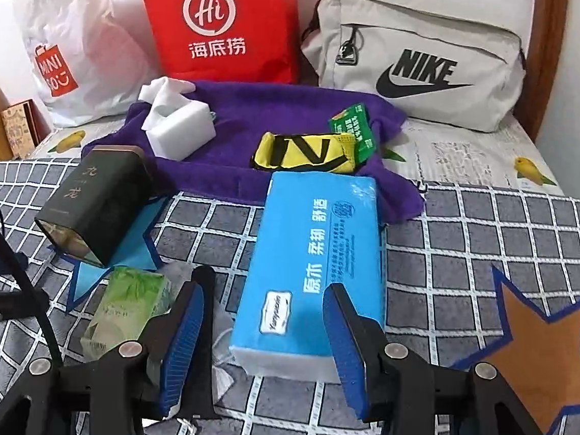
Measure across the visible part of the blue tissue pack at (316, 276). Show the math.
True span ≈ 8.5 cm
Edge pixels: (249, 268), (383, 284)
Apparent span = √((383 − 249)² + (284 − 268)²) = 135 px
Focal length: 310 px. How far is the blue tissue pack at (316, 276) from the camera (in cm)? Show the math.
Distance from the camera = focal length × true span / apparent span = 310 × 8.5 / 135 = 19.5 cm
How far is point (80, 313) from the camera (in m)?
0.243
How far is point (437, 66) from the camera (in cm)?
35.1
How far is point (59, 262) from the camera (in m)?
0.291
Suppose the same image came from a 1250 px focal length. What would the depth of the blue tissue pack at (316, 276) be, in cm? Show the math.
Distance from the camera = focal length × true span / apparent span = 1250 × 8.5 / 135 = 78.7 cm
